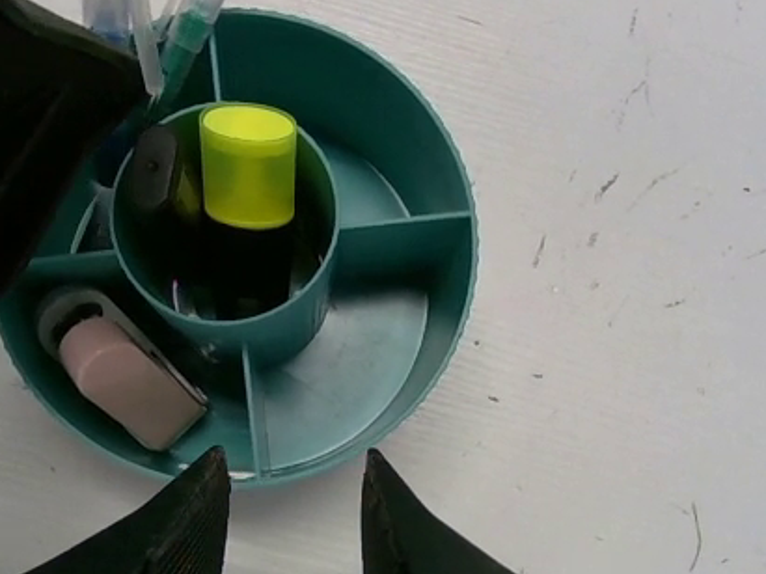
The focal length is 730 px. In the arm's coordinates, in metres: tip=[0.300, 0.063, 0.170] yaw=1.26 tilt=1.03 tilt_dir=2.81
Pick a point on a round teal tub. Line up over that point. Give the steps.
Round teal tub: at (384, 306)
Spot straight below the gripper: (296, 475)
Gap right in the image ≈ 0.034 m
Gap up in the image ≈ 0.065 m
Image right, in the arm's axes = (cos(yaw), sin(yaw)) = (cos(1.26), sin(1.26)) = (0.306, 0.952)
Image up, in the arm's axes = (-sin(yaw), cos(yaw)) = (-0.952, 0.306)
Move = gap right * image right + gap up * image up = 0.034 * (0.306, 0.952) + 0.065 * (-0.952, 0.306) = (-0.051, 0.052) m
Target = tip + move = (0.300, 0.063) + (-0.051, 0.052) = (0.249, 0.115) m
Distance to move = sqrt((-0.051)^2 + 0.052^2) = 0.073 m
Lined up before the move (within 0.02 m)? 0.073 >= 0.02, so no
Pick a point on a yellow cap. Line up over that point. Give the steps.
Yellow cap: at (246, 140)
Spot straight below the gripper: (296, 475)
Gap right in the image ≈ -0.013 m
Gap up in the image ≈ 0.084 m
Image right, in the arm's axes = (cos(yaw), sin(yaw)) = (cos(1.26), sin(1.26)) = (0.306, 0.952)
Image up, in the arm's axes = (-sin(yaw), cos(yaw)) = (-0.952, 0.306)
Move = gap right * image right + gap up * image up = -0.013 * (0.306, 0.952) + 0.084 * (-0.952, 0.306) = (-0.084, 0.013) m
Target = tip + move = (0.300, 0.063) + (-0.084, 0.013) = (0.216, 0.076) m
Distance to move = sqrt((-0.084)^2 + 0.013^2) = 0.085 m
Lined up before the move (within 0.02 m)? 0.085 >= 0.02, so no
